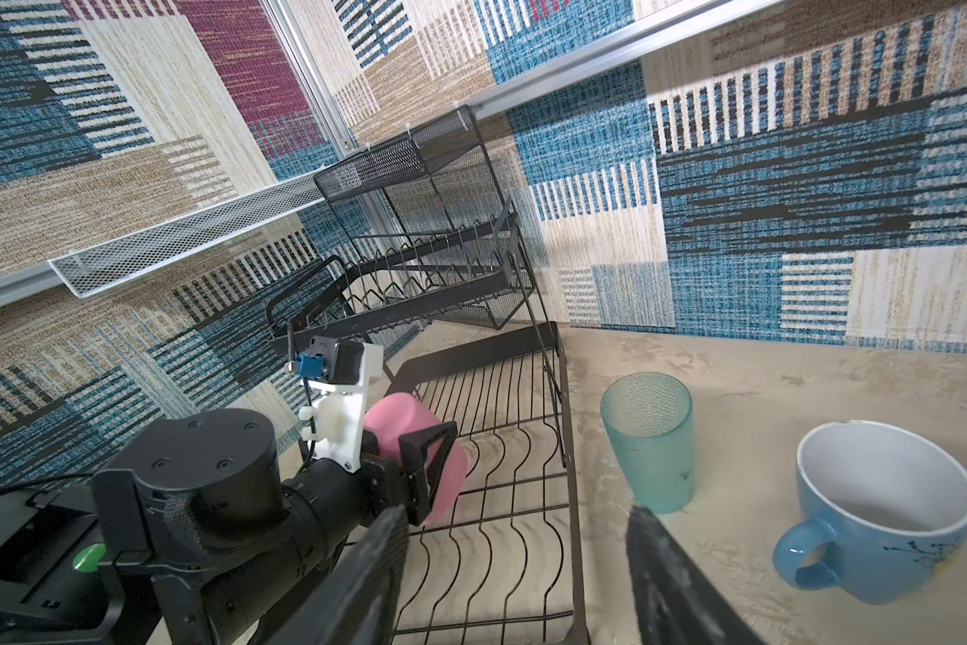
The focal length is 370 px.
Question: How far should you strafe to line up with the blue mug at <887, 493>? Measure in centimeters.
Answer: Right by 27.8 cm.

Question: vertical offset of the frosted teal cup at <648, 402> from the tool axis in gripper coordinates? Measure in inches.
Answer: Down by 5.6 in.

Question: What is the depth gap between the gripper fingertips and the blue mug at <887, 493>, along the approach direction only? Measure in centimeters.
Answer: Approximately 13.4 cm.

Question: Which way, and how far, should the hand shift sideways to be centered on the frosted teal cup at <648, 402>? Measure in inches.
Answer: Right by 5.1 in.

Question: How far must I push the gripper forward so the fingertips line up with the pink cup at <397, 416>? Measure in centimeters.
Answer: Approximately 20.8 cm.

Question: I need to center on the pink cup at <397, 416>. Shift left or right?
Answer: Left.

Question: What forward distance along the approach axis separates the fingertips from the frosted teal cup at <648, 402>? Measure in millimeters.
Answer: Approximately 236 mm.

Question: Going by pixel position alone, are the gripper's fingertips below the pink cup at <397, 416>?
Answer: Yes.

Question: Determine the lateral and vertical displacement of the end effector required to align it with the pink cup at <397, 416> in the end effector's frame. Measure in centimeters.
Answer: Left by 11.4 cm; down by 13.8 cm.

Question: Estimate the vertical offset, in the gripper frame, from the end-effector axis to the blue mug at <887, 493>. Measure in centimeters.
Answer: Down by 14.3 cm.

